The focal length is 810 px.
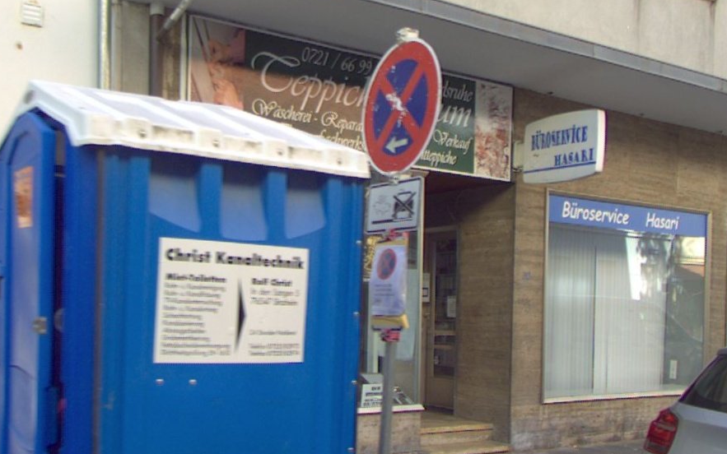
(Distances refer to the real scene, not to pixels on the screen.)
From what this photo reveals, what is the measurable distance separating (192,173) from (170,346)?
0.56 metres

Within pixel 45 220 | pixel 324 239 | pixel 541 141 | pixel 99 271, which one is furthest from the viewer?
pixel 541 141

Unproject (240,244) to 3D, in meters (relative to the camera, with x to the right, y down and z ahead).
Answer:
(-0.43, 0.06, 2.80)

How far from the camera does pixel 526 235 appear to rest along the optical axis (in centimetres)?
860

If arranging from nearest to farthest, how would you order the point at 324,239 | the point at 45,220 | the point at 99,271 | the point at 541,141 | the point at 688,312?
the point at 99,271, the point at 45,220, the point at 324,239, the point at 541,141, the point at 688,312

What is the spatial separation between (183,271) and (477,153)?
19.0 feet

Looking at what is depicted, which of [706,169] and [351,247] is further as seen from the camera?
[706,169]

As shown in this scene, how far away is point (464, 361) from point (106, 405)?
659 cm

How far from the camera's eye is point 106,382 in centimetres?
250

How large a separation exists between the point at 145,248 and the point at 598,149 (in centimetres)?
757

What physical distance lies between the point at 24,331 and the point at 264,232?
0.90 m

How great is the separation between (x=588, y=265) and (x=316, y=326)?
24.7 feet

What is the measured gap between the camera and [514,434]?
8.27m

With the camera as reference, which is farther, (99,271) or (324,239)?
(324,239)

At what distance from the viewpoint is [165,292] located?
8.49ft

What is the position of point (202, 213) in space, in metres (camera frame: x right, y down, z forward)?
(-0.54, -0.05, 2.72)

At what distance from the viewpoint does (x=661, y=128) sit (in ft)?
33.4

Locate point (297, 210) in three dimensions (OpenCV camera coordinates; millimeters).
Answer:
(-249, -60, 3037)

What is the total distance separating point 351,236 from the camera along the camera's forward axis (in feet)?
10.3

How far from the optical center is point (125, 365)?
2521 millimetres

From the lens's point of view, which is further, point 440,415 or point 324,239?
point 440,415

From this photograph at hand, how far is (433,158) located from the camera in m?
7.78

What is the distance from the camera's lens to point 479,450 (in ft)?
25.8
